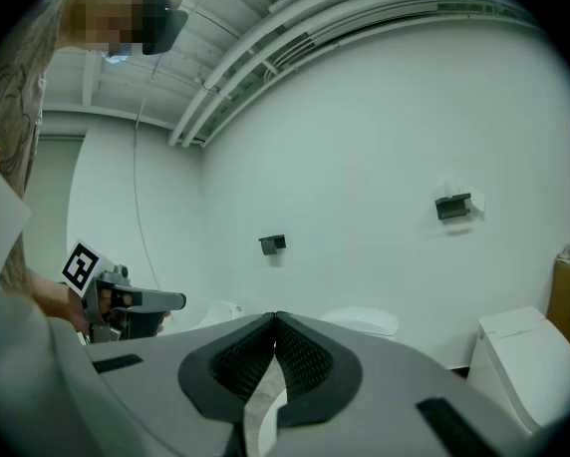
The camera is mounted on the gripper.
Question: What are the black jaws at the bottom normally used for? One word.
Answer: Gripping

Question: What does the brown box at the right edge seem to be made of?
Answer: It seems to be made of cardboard.

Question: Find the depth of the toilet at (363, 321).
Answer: 53.2 centimetres

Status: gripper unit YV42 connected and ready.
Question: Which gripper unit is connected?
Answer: The connected gripper unit is YV42.

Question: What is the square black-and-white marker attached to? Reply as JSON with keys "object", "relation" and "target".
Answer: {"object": "black-and-white marker", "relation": "on", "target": "hand-held gripper"}

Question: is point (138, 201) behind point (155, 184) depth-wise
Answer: no

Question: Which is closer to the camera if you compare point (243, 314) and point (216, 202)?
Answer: point (243, 314)

